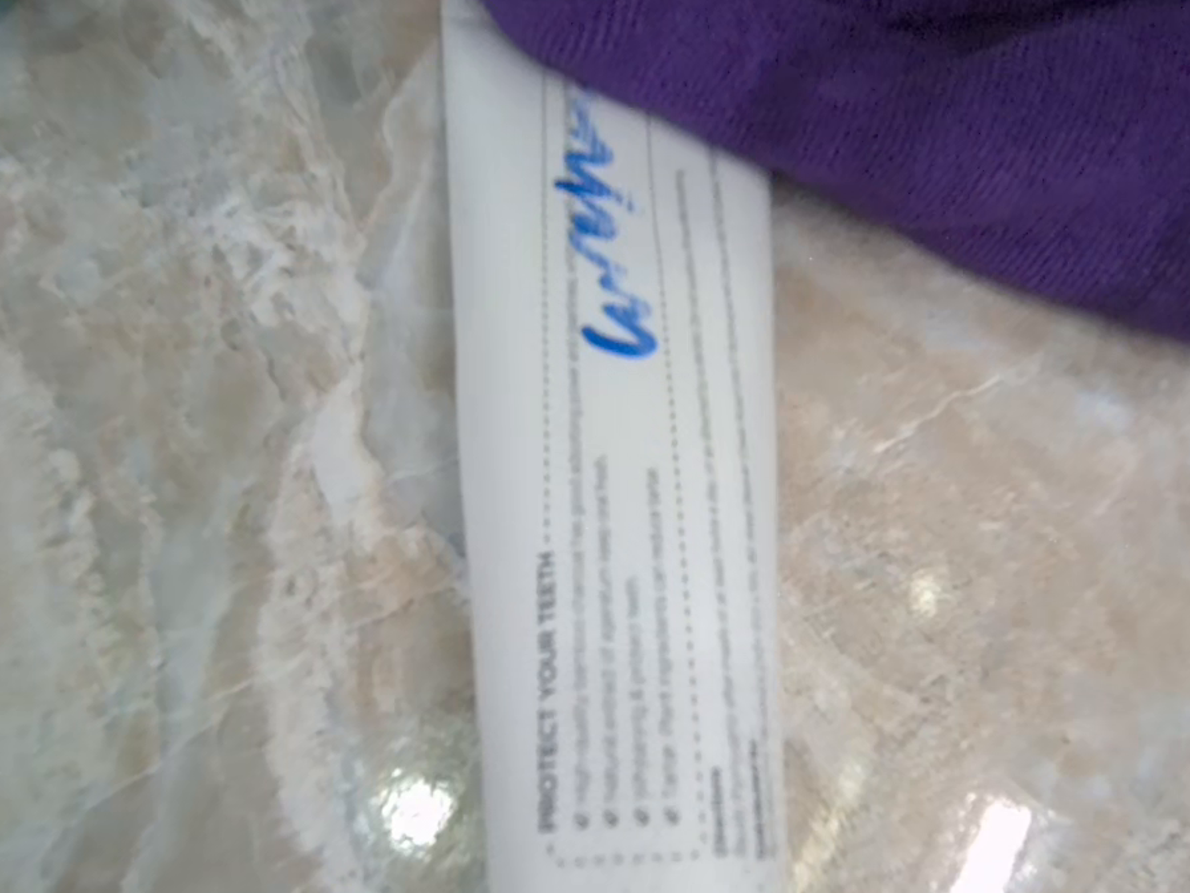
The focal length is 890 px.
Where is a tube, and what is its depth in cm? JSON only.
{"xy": [612, 274], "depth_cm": 11.2}
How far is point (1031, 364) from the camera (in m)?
0.129
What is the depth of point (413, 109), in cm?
12.7
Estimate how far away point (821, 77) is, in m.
0.123
